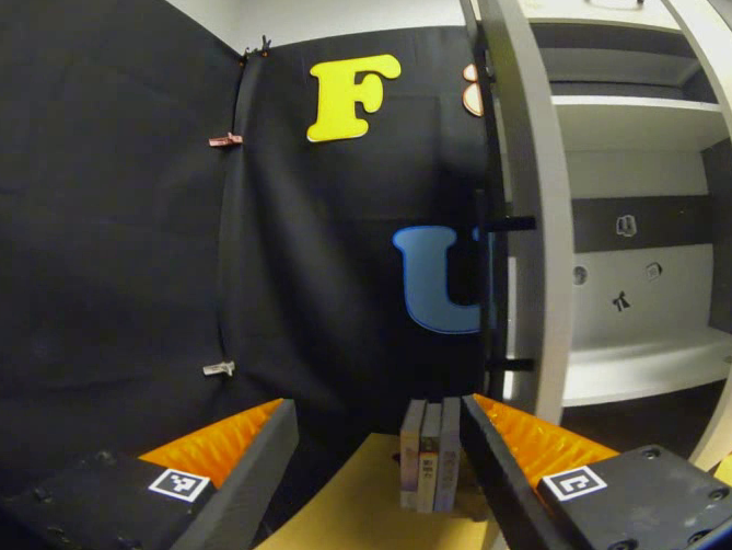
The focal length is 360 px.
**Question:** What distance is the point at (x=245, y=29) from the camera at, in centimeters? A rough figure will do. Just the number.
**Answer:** 105

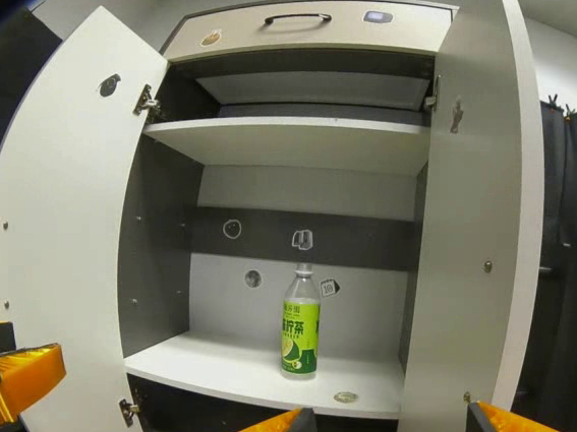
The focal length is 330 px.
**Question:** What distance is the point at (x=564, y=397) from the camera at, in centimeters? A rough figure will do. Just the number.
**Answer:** 60

